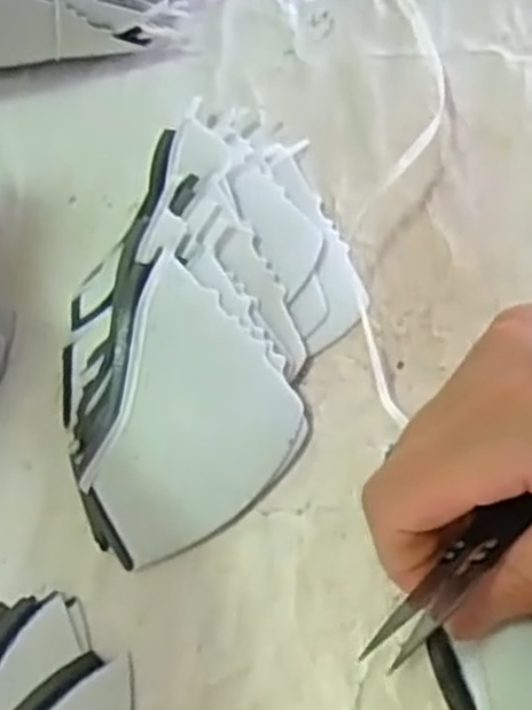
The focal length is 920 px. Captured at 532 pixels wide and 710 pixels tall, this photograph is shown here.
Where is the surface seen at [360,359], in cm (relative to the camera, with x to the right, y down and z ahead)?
(3.2, 0.2, 31.3)

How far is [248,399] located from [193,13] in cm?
18.7

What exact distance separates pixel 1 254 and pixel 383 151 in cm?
14.8

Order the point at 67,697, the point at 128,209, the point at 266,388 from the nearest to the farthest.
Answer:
the point at 67,697, the point at 266,388, the point at 128,209

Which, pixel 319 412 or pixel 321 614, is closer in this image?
pixel 321 614

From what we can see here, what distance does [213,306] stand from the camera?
0.975 feet

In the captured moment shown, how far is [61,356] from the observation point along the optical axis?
1.037ft

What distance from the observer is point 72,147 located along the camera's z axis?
1.181 ft

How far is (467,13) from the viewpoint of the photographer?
0.383 m

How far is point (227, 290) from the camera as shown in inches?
11.84

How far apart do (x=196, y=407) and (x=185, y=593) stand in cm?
5.8

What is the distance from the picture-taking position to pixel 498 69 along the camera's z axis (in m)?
0.370

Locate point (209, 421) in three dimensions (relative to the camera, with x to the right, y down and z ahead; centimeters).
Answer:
(-1.8, 2.1, 29.2)

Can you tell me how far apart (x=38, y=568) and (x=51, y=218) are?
133 millimetres

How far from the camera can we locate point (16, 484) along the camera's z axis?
0.299m

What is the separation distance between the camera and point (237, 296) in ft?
0.988

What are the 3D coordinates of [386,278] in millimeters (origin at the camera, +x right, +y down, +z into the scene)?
(43, -27, 327)

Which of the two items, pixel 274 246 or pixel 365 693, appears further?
pixel 274 246

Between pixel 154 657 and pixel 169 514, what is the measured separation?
0.043 metres

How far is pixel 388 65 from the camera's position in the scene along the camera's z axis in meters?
0.371

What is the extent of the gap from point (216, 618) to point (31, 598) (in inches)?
2.25

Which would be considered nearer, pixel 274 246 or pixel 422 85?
pixel 274 246

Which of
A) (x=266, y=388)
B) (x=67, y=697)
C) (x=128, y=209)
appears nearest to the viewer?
(x=67, y=697)
